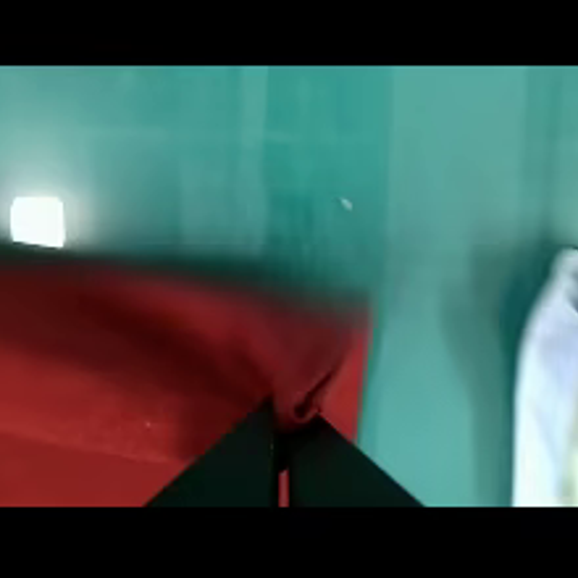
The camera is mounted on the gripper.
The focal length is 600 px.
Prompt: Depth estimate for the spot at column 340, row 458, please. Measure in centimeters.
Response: 12.3 cm

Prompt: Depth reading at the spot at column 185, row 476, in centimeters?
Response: 11.4 cm

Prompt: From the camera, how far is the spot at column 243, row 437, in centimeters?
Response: 13.4 cm

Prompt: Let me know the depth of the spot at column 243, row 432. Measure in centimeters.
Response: 13.7 cm

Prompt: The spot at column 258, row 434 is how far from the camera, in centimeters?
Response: 13.6 cm

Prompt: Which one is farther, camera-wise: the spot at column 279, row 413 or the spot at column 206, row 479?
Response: The spot at column 279, row 413

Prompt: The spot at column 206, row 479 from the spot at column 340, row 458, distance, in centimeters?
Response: 2.8 cm

